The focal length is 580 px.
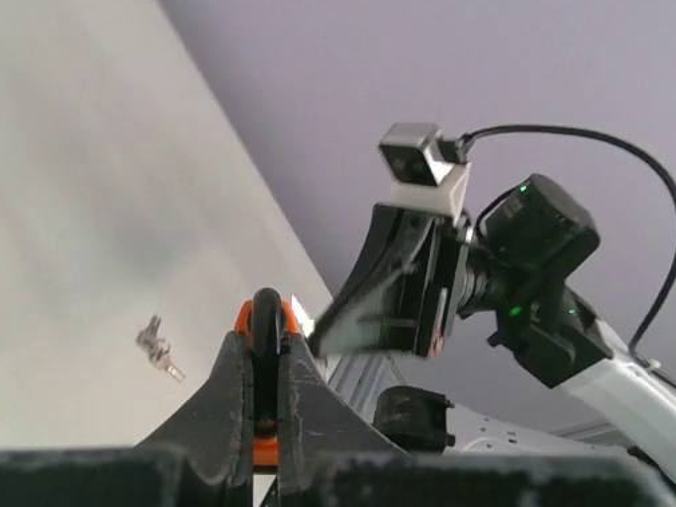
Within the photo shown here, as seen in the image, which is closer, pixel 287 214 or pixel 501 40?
pixel 501 40

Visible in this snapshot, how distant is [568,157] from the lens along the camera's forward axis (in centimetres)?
77.9

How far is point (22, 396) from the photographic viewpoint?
0.370 m

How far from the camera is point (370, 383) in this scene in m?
0.832

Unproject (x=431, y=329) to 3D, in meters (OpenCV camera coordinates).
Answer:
(0.062, 0.052, 0.400)

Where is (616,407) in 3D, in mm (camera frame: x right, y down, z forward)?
(230, 129, 499)

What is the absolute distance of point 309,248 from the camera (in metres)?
0.909

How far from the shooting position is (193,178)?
67.2cm

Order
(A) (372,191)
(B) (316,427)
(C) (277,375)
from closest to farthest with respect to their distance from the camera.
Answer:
(B) (316,427)
(C) (277,375)
(A) (372,191)

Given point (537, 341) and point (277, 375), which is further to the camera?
point (537, 341)

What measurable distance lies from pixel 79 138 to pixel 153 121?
0.134m

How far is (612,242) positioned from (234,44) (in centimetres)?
58.7

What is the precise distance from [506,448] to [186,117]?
52.7 centimetres

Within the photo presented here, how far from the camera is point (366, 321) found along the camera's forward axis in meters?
0.387

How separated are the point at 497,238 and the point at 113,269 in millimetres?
325

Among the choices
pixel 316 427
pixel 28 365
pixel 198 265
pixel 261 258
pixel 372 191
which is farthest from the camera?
pixel 372 191

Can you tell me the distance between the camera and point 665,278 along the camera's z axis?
800 millimetres

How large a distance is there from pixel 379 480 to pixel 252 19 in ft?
2.833

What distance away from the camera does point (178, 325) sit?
540 mm

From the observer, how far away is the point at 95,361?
1.434 feet

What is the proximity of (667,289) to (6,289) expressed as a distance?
0.737 metres

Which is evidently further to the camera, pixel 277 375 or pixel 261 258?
pixel 261 258

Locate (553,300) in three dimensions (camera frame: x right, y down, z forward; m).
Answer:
(0.164, 0.037, 0.461)
